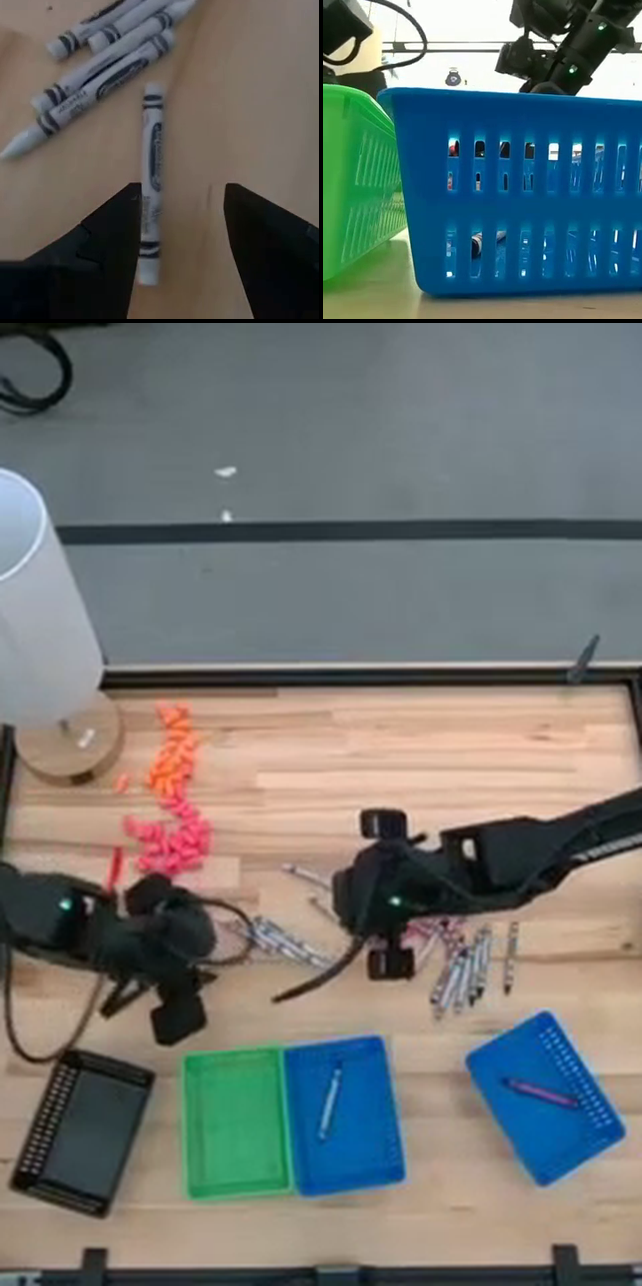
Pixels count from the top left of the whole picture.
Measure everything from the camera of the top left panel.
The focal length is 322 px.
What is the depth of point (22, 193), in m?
0.130
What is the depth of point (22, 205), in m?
0.129
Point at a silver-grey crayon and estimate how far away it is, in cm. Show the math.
Position in the image: (152, 180)
Endpoints: (147, 285), (154, 84)
Apparent size = √((154 - 147)² + (285 - 84)²) = 201 px
Actual size ≈ 8.5 cm
Depth = focal length · actual size / apparent size = 322 · 8.5 / 201 = 13.6 cm
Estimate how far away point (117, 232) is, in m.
0.070
